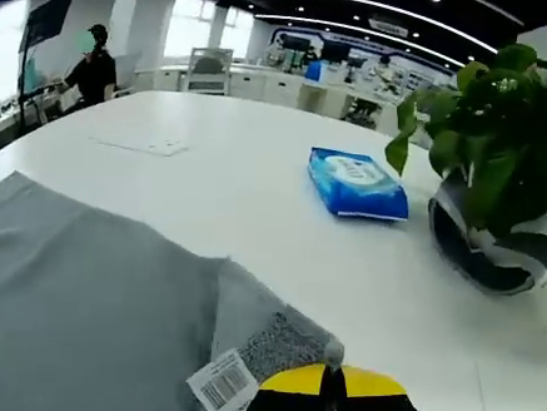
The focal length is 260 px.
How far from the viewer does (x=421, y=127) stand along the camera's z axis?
30.5 cm

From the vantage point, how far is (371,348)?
6.22 inches

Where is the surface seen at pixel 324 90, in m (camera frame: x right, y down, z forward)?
(0.564, -1.424, 2.998)

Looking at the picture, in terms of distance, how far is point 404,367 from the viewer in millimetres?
143

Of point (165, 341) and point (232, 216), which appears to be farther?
point (232, 216)

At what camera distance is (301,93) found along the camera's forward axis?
2433 mm

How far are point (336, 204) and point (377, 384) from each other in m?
0.24

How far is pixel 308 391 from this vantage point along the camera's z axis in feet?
0.24

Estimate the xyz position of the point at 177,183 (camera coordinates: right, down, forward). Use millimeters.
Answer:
(-129, -31, 336)

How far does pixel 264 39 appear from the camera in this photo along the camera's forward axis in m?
5.85

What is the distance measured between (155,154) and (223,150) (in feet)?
0.39

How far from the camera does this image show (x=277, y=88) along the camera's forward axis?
2404mm

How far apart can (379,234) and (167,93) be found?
42.21 inches

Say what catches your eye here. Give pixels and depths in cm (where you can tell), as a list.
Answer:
- blue packet (354, 182): 31.6 cm
- towel (68, 311)
- white barcode label (222, 386): 10.6 cm
- table (543, 386)
- potted plant (517, 191): 15.4 cm

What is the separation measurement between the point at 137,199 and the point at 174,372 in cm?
22.3

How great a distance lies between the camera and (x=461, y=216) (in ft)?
0.68

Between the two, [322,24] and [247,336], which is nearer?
[247,336]

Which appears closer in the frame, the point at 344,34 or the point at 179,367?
the point at 179,367
